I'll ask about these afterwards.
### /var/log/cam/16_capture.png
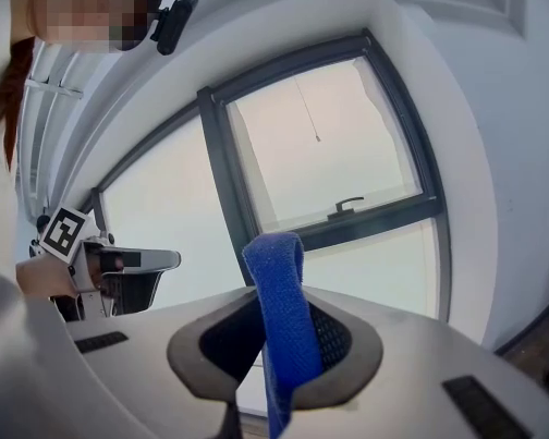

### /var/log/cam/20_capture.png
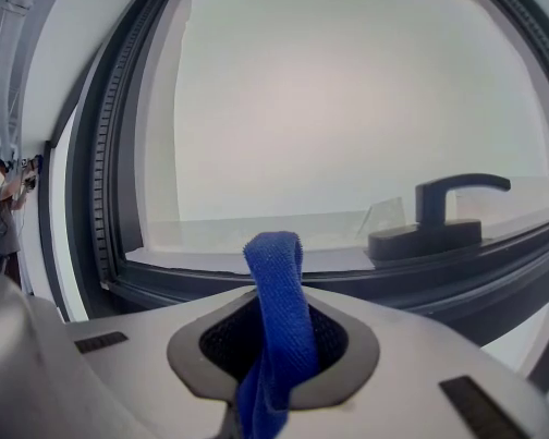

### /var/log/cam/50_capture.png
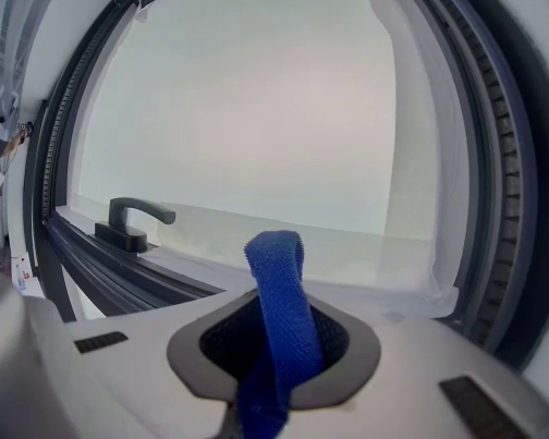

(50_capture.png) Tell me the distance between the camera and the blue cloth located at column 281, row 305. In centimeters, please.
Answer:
7.2
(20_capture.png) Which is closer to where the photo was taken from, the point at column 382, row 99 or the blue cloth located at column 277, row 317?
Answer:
blue cloth located at column 277, row 317
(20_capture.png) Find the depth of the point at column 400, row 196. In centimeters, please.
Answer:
14.0
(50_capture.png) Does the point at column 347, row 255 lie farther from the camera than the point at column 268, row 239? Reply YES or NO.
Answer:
YES
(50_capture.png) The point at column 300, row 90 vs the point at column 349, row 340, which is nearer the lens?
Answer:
point at column 349, row 340
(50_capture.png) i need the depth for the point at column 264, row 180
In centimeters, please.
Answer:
15.2
